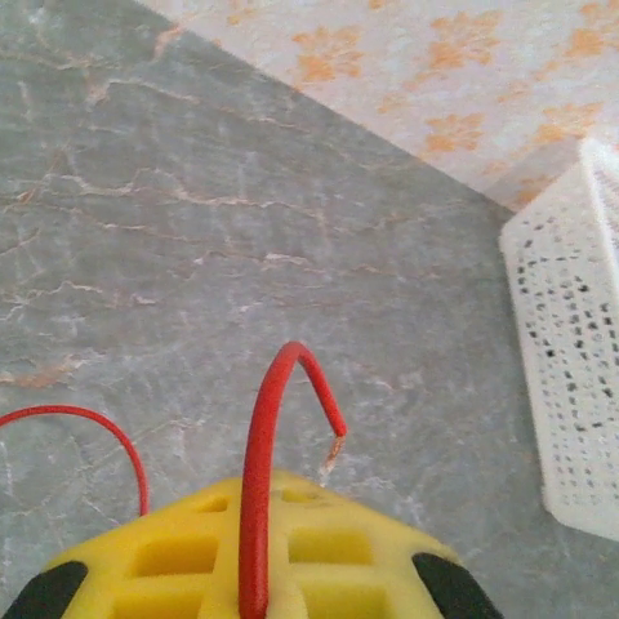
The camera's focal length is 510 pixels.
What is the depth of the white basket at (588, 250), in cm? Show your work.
Actual span ≈ 31.7 cm
Edge pixels: (588, 141), (588, 531)
Span in the image = 531 − 141 = 390 px
Depth = focal length × actual span ÷ span in the image = 510 × 31.7 ÷ 390 = 41.5 cm
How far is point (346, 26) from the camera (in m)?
0.34
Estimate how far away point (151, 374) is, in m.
0.25
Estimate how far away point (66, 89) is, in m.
0.27
